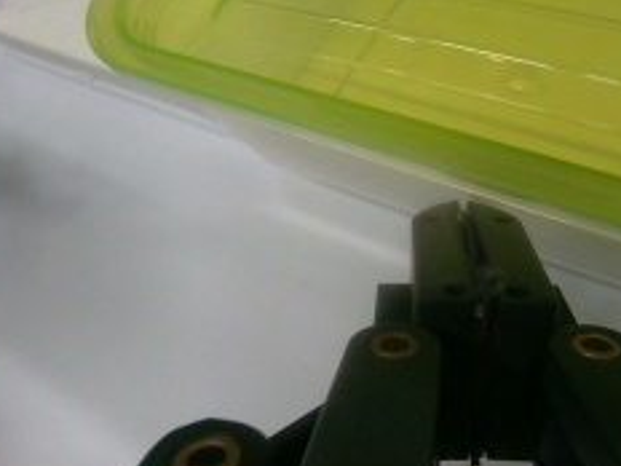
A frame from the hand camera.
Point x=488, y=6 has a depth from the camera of 165 millimeters.
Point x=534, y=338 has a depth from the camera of 73 millimeters.
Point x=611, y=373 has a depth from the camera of 64 millimeters.
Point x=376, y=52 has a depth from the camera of 171 millimeters.
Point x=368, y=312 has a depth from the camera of 146 millimeters.
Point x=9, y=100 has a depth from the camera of 234 millimeters.
